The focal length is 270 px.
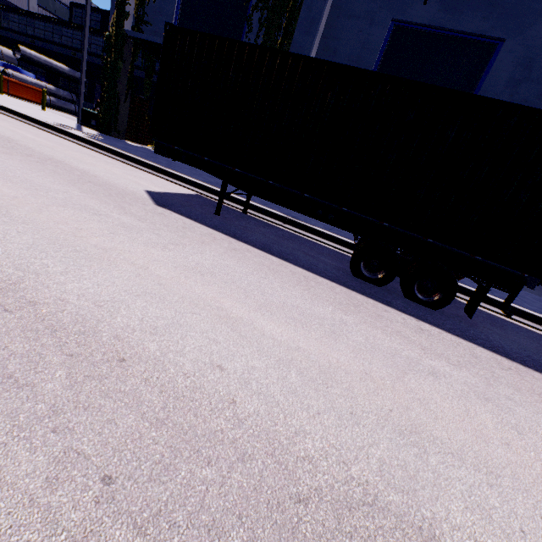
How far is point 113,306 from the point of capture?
7.45ft

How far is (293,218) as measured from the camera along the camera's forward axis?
8.66m

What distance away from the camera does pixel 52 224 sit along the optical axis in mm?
3322

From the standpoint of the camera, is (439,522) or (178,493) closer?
(178,493)

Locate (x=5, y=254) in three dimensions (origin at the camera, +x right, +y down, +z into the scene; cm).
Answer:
(-241, -15, 246)

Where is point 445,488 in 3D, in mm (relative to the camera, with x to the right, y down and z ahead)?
(1102, 1368, 1707)

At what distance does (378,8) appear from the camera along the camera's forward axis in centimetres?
1040

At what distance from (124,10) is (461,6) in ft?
48.7

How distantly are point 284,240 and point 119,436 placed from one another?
18.3 ft

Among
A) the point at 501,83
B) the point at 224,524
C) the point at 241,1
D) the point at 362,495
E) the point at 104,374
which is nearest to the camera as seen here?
the point at 224,524

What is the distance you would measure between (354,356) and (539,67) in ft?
43.2

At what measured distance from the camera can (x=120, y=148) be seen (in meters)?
11.2

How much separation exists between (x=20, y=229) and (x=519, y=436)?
17.7 feet

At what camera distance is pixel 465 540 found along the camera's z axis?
1.45 metres

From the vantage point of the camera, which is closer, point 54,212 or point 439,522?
point 439,522

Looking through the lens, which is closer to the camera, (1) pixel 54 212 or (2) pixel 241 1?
(1) pixel 54 212

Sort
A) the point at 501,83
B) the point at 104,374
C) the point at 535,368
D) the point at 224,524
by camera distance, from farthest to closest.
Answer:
the point at 501,83
the point at 535,368
the point at 104,374
the point at 224,524

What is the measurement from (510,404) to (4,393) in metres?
4.30

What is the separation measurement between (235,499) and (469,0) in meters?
15.2

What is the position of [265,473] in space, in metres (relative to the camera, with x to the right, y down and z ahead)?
(-0.03, 1.07, 1.43)

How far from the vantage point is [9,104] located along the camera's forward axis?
1330cm

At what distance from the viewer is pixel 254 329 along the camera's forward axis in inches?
104

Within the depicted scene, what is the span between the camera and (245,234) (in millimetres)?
5969
